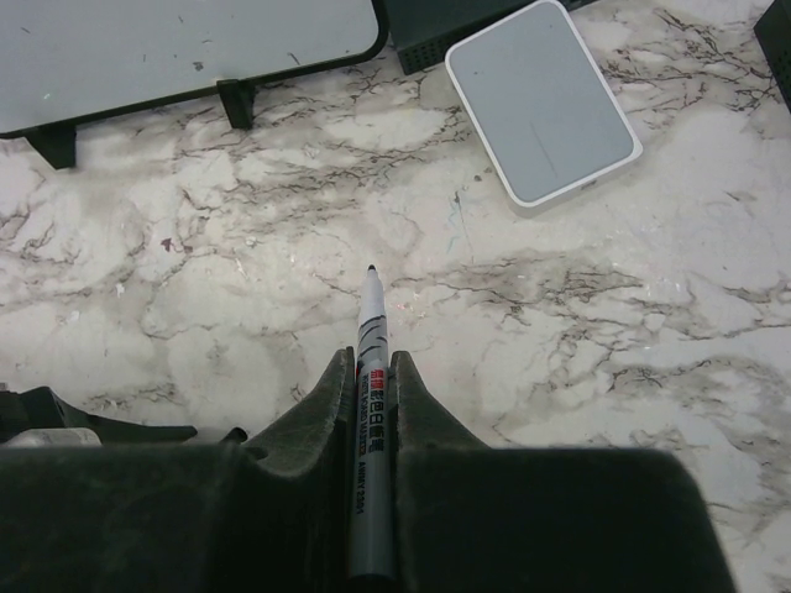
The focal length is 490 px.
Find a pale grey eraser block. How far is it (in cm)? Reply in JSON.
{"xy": [541, 101], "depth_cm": 25.5}
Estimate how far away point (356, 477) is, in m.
0.093
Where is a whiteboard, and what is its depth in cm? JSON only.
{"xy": [186, 43], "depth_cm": 27.1}
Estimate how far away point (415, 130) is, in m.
0.291
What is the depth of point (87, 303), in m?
0.330
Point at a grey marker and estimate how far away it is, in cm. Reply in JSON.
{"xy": [370, 324], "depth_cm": 16.2}
